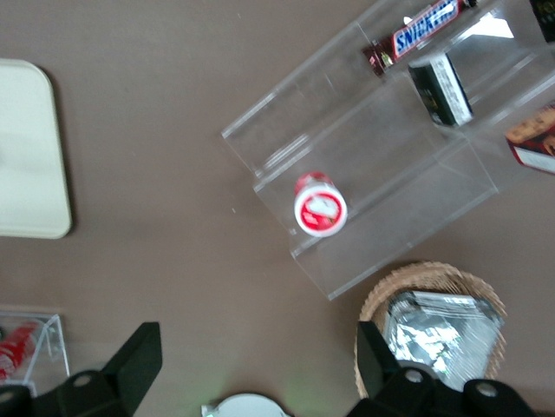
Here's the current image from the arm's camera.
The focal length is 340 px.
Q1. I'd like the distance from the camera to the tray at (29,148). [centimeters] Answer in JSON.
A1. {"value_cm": 50.8}

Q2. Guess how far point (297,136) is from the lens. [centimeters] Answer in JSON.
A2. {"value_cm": 49.8}

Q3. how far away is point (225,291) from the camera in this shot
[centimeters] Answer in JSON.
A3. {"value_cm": 58.4}

